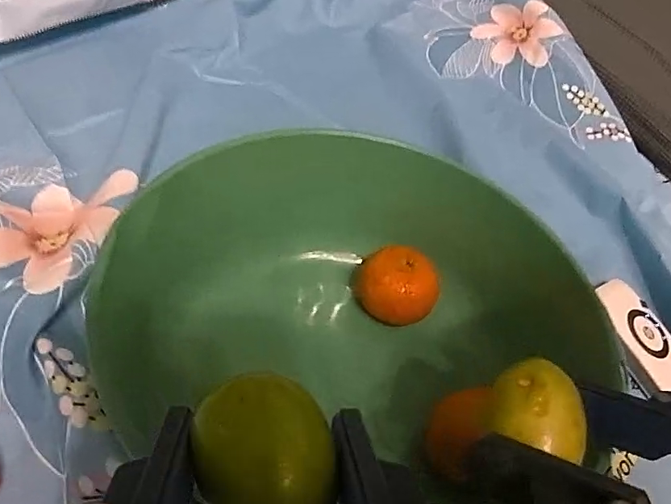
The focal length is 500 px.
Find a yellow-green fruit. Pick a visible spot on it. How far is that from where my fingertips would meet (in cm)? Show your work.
Where the fingertips would meet: at (269, 428), depth ≈ 13.1 cm
Yellow-green fruit: at (261, 435), depth ≈ 9.7 cm
Forward = object depth - fingertip depth = 9.7 - 13.1 = -3.4 cm
Right of the fingertips ≈ -0.2 cm
Down from the fingertips ≈ -0.7 cm
Distance = sqrt(forward^2 + right^2 + down^2) = sqrt((-3.4)^2 + (-0.2)^2 + (-0.7)^2) = 3.5 cm
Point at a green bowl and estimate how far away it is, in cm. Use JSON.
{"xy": [226, 268], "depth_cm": 24.8}
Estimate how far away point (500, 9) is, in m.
0.493
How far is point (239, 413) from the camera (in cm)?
10.1
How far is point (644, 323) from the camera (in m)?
0.270
